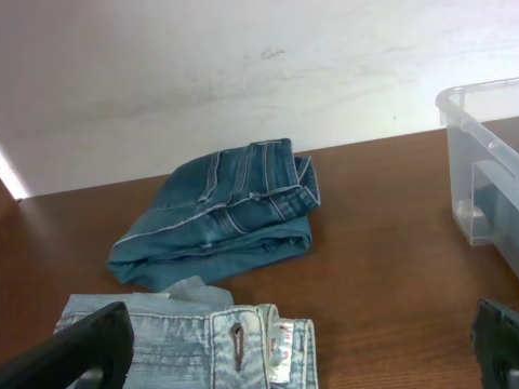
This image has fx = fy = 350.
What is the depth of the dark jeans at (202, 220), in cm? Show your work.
True size ≈ 23.7 cm
Opposite edges: (111, 250), (317, 184)
Size in pixels = √((317 − 111)² + (250 − 184)²) = 216 px
Depth = focal length × true size / size in pixels = 350 × 23.7 / 216 = 38.4 cm
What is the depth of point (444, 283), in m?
0.317
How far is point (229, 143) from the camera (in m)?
0.628
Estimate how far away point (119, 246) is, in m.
0.370
